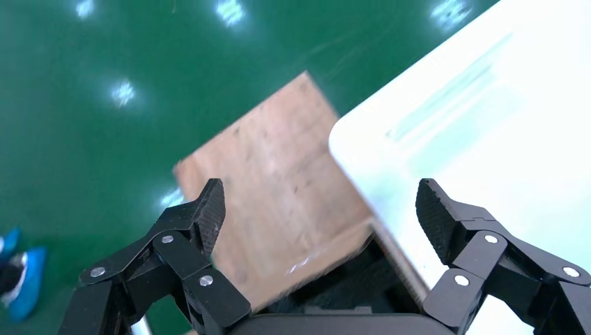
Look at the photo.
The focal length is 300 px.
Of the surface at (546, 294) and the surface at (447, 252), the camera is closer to the surface at (546, 294).
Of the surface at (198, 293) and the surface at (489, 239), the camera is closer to the surface at (198, 293).
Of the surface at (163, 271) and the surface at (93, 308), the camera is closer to the surface at (93, 308).
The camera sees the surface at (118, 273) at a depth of 9 cm.
